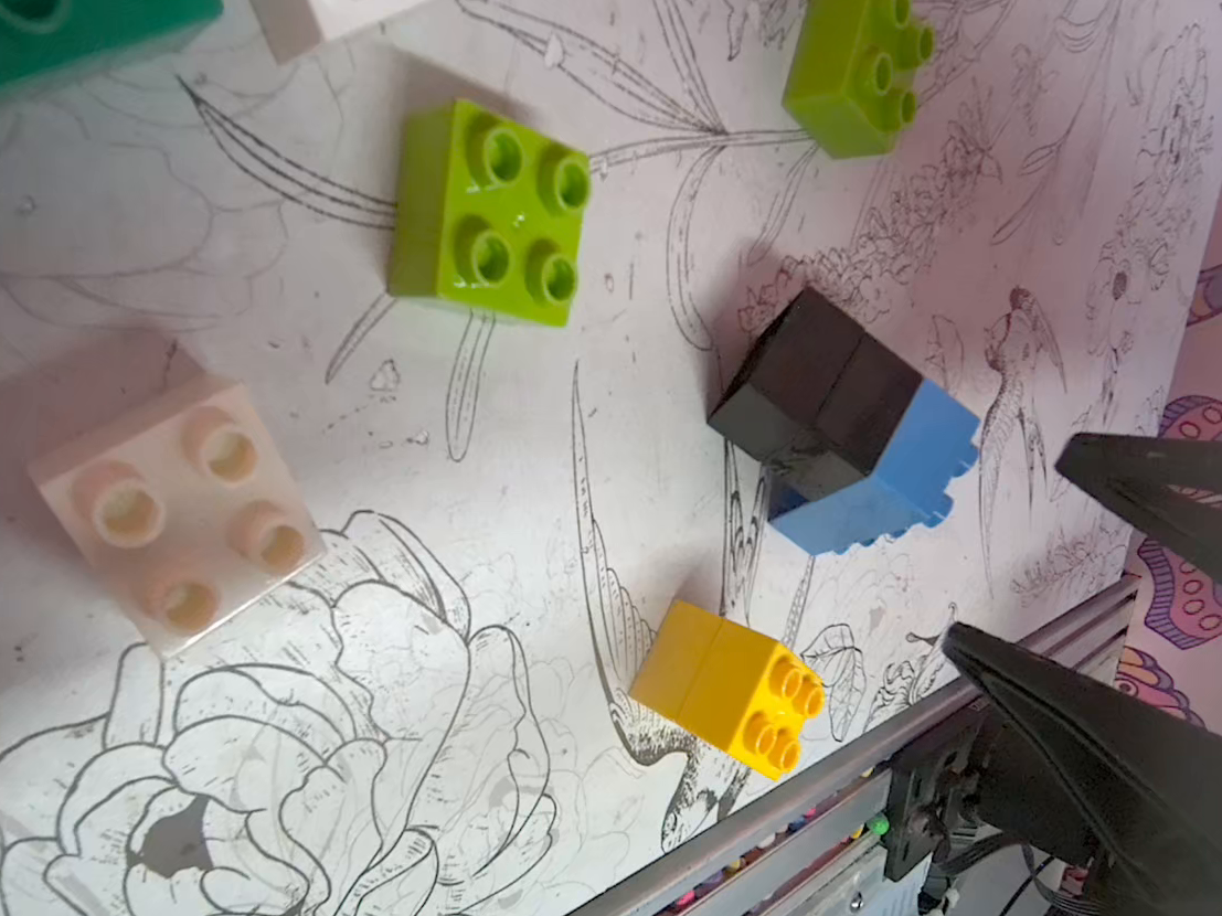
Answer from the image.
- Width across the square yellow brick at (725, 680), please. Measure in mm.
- 32 mm
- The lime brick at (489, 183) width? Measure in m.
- 0.035 m
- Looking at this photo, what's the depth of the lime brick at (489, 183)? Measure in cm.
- 13.2 cm
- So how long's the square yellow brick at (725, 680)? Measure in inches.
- 1.8 in
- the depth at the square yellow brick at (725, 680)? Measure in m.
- 0.206 m
